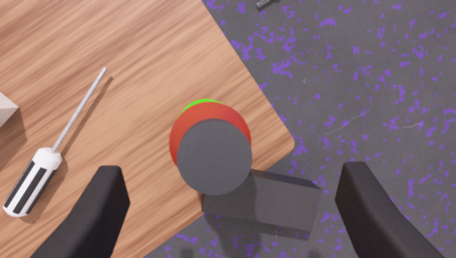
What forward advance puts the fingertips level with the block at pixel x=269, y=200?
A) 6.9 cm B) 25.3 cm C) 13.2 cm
A
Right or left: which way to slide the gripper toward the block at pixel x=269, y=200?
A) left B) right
B
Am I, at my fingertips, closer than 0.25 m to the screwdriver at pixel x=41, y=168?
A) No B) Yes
B
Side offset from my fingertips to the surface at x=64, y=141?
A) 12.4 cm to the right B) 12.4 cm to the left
B
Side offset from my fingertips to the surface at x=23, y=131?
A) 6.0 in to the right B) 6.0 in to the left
B
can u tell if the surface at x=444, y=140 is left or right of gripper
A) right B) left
A
